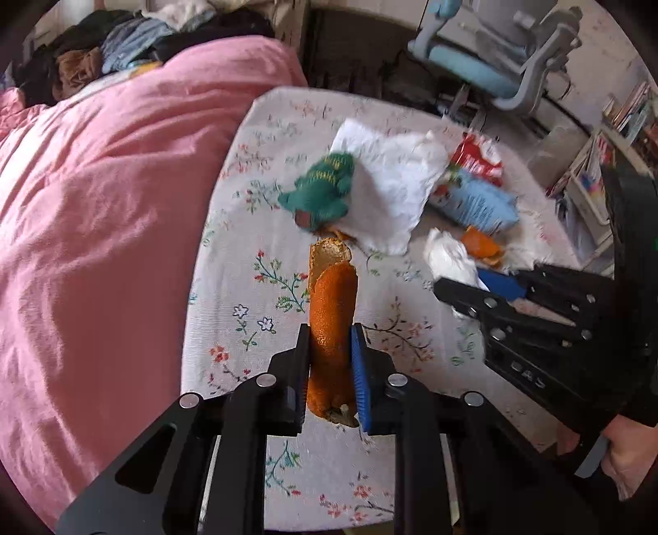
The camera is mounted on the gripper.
Measured from the camera, the spot at (x=178, y=195) is 178 millimeters away.
Straight-line distance, the table at pixel (x=246, y=329) to the spot at (x=290, y=128): 228 millimeters.
As for the spot at (x=290, y=128) and the table at pixel (x=246, y=329), the farther away is the spot at (x=290, y=128).
The camera's distance to the spot at (x=114, y=208) comes out to 140 millimeters.
From the viewpoint of this photo, the spot at (x=422, y=394) is 68 millimeters away.
From the look of it, the spot at (x=193, y=123) is 209 millimeters from the camera.
The camera's distance to the spot at (x=459, y=232) comes out to 222 millimeters.
